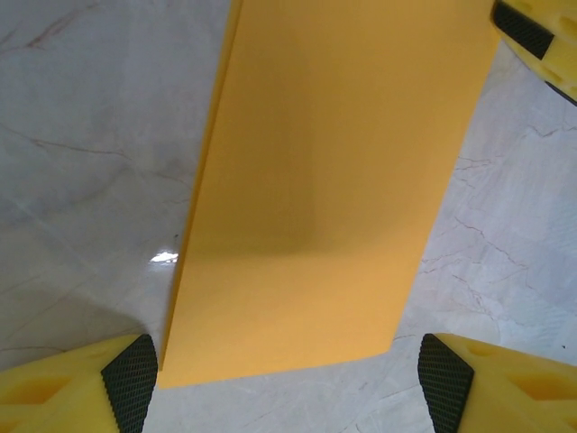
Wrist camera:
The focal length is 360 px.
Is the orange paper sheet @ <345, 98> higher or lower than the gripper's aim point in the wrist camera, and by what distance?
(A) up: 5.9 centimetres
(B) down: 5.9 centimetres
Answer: A
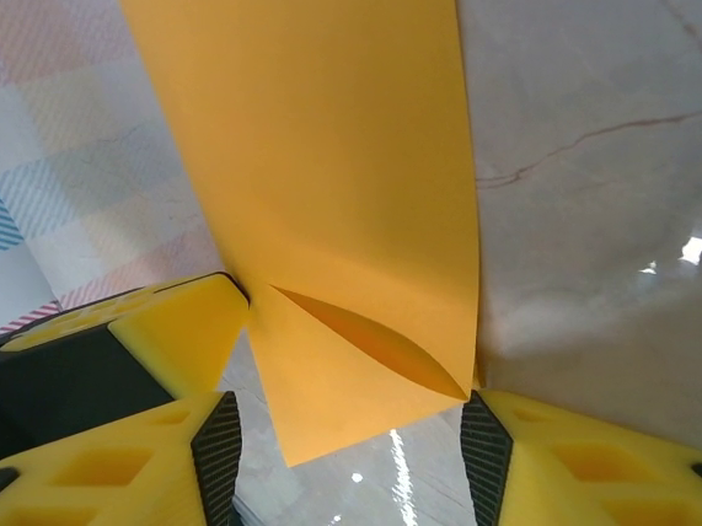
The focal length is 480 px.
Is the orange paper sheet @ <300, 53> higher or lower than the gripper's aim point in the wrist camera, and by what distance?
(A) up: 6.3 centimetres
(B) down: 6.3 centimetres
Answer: A
